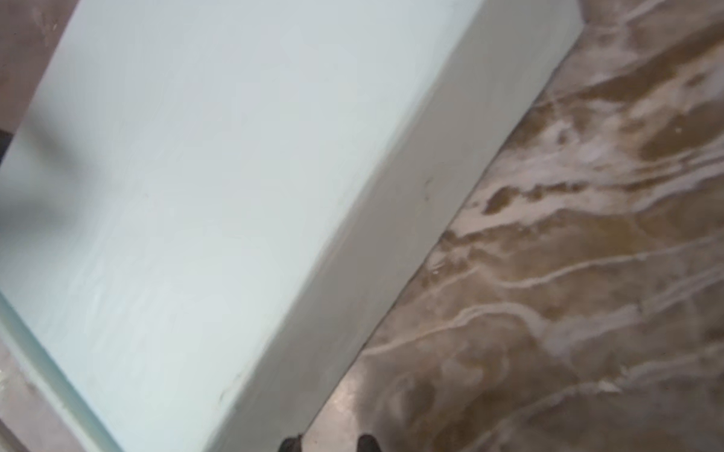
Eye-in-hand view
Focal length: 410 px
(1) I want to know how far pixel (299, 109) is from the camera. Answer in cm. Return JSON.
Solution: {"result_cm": 8.7}
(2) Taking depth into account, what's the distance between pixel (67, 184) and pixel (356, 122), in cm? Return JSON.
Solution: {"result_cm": 8.3}
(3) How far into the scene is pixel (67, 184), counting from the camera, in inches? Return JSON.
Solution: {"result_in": 4.1}
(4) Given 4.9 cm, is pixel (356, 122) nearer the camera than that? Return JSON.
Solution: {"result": false}
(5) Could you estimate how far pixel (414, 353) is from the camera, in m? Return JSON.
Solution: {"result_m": 0.116}
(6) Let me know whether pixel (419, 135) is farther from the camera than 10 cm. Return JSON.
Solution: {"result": false}
